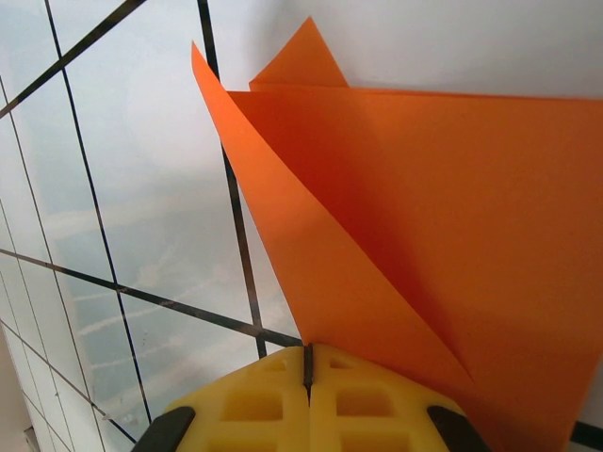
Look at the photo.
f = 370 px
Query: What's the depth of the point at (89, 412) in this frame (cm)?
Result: 27.2
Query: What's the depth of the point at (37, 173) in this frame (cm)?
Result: 21.6
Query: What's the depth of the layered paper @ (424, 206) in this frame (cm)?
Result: 6.8
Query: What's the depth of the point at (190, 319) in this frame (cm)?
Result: 13.4
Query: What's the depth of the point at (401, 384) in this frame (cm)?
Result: 7.0
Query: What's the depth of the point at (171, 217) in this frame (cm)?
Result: 12.5
